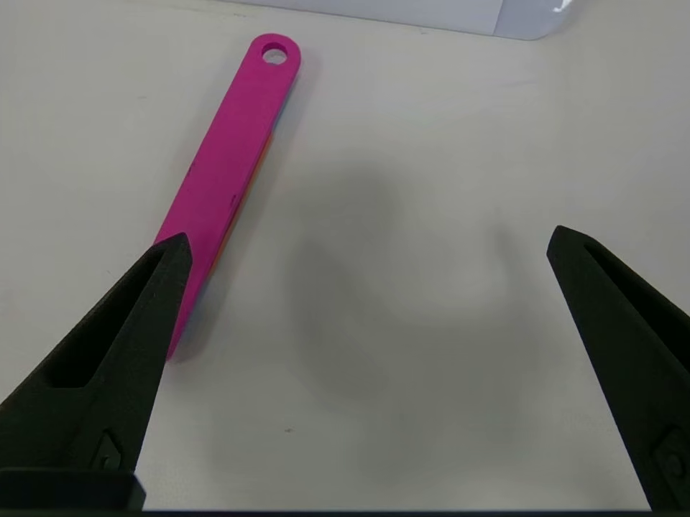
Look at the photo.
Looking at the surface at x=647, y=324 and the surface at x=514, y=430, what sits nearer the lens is the surface at x=647, y=324.
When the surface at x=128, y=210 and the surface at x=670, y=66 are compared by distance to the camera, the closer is the surface at x=128, y=210.
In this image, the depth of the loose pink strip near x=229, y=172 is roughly sixteen centimetres.
